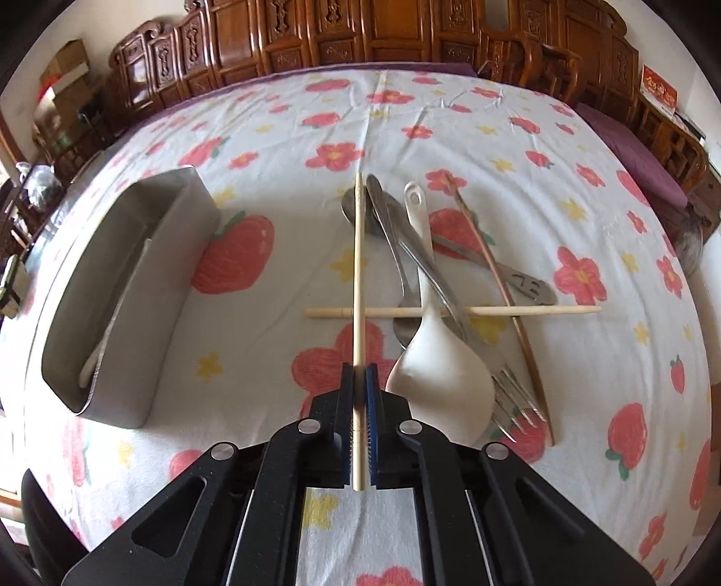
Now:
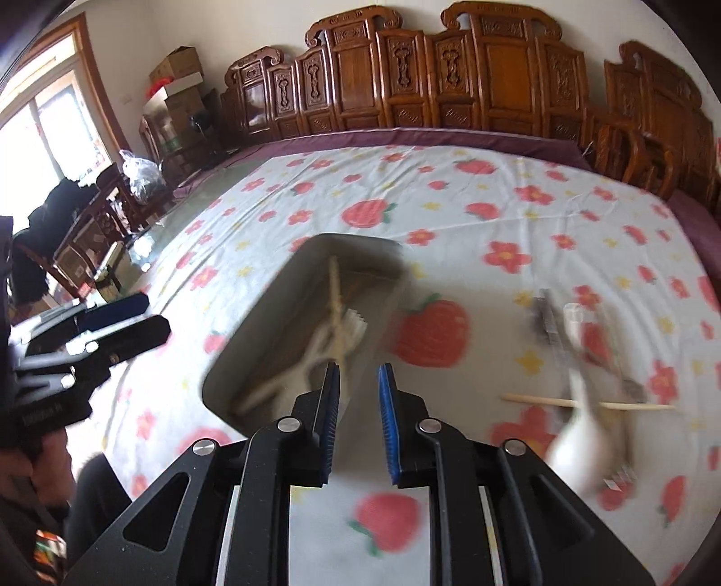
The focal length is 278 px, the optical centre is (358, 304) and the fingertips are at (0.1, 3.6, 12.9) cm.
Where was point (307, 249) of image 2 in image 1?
[120, 203]
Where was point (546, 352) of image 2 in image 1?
[377, 248]
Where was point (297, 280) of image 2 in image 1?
[115, 236]
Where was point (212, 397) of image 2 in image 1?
[51, 373]
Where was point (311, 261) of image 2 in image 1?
[126, 213]
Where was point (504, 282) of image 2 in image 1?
[324, 182]
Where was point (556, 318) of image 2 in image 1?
[379, 202]
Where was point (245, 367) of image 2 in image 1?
[77, 337]
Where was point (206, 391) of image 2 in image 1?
[44, 368]
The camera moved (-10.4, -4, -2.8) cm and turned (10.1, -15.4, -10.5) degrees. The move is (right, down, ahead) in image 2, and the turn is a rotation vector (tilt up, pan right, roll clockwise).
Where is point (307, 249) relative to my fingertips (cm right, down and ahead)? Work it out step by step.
In image 1: (120, 203)
Lens distortion: too large to triangulate
Depth by eye ≈ 28.8 cm
Right of the camera ≈ -5.5 cm
Down from the camera ≈ -5.8 cm
Offset = (right, down, depth) − fingertips = (-5.5, -5.8, 28.8) − (0.1, 3.6, 12.9) = (-5.6, -9.4, 15.9) cm
Would closing now pinch that exact spot? no
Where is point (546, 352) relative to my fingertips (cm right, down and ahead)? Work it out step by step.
In image 1: (377, 248)
Lens distortion: too large to triangulate
Depth by eye ≈ 20.4 cm
Right of the camera ≈ 16.8 cm
Down from the camera ≈ 4.3 cm
Offset = (right, down, depth) − fingertips = (16.8, 4.3, 20.4) − (0.1, 3.6, 12.9) = (16.7, 0.7, 7.5) cm
Would closing now pinch that exact spot? no
